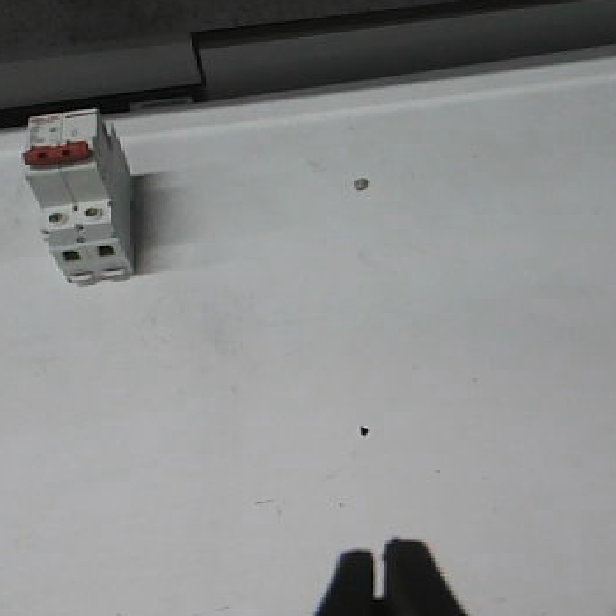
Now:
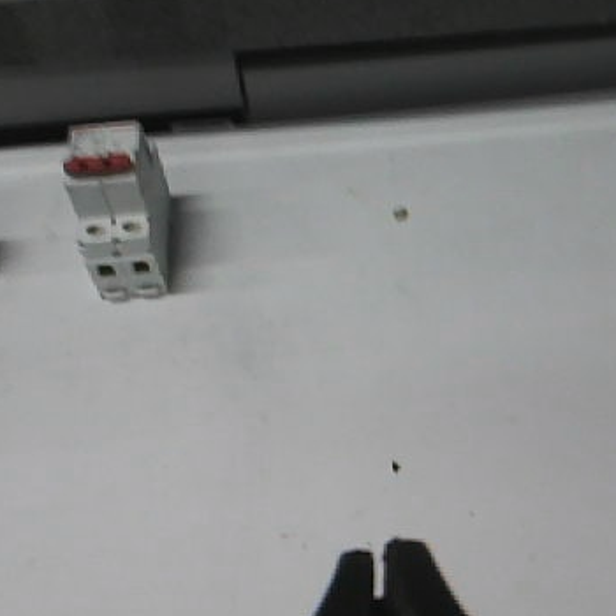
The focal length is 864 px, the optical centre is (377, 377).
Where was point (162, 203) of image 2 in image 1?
[124, 185]
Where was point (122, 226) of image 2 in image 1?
[84, 212]
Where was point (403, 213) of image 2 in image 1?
[364, 183]
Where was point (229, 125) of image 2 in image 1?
[189, 102]
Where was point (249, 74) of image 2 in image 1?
[206, 52]
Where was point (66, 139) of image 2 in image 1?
[25, 127]
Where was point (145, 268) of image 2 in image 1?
[110, 251]
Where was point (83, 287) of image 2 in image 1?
[50, 273]
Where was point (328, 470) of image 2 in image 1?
[299, 438]
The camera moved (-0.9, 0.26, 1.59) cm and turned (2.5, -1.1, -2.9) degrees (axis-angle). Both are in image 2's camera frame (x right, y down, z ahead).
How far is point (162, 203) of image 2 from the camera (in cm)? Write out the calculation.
Same point in image 1: (124, 185)
Lens distortion: small
Corrected for the turn = (124, 185) rotated by (-2.5, 1.1, 2.9) degrees = (153, 213)
Disparity in y = 213 - 203 = 10 px
Pixels from centre = 213 - 377 = -164 px
Depth = (focal length · move down - pixels from centre · move ahead) / disparity = (864 · 0.26 - (-164) · 1.59) / 10 = (224.64 - (-260.76)) / 10 = 485.4 / 10 = 48.5 cm
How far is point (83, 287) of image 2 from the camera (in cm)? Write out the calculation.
Same point in image 1: (50, 273)
Lens distortion: small
Corrected for the turn = (50, 273) rotated by (-2.5, 1.1, 2.9) degrees = (75, 296)
Disparity in y = 296 - 287 = 9 px, too small to triangulate
Depth ≈ 47.0 cm
